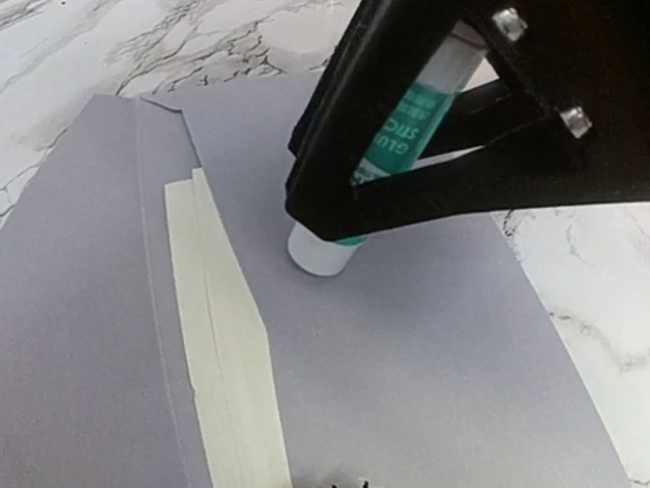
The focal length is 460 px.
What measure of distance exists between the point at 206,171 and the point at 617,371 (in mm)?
148

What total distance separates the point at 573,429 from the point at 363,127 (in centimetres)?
9.8

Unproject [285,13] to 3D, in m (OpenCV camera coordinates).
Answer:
(-0.022, -0.123, 0.226)

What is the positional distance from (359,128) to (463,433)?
78 mm

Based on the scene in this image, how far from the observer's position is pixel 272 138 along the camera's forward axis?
163mm

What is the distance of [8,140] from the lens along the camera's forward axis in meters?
0.157

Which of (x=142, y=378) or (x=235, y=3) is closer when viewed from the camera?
(x=142, y=378)

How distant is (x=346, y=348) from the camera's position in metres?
0.118

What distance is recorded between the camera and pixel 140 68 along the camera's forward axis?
0.618ft

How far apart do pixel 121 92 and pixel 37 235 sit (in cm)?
7.6

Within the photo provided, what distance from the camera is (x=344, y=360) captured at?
0.382 feet

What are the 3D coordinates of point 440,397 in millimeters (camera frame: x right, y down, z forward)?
(29, 39, 112)

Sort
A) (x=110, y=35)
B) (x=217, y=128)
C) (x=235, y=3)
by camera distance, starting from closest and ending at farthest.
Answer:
(x=217, y=128) → (x=110, y=35) → (x=235, y=3)

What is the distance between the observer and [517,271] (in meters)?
0.138

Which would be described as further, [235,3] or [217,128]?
[235,3]

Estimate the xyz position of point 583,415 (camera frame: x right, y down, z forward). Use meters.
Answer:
(0.073, 0.048, 0.111)

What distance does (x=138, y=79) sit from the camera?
0.183 meters

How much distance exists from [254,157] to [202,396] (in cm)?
8.3

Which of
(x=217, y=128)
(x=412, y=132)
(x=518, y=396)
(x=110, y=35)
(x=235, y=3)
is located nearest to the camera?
(x=412, y=132)

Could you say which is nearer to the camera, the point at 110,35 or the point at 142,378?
the point at 142,378

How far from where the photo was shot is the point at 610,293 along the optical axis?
138 mm

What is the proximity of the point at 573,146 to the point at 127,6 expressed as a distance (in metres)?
0.249

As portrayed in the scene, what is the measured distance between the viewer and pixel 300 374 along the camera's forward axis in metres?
0.113
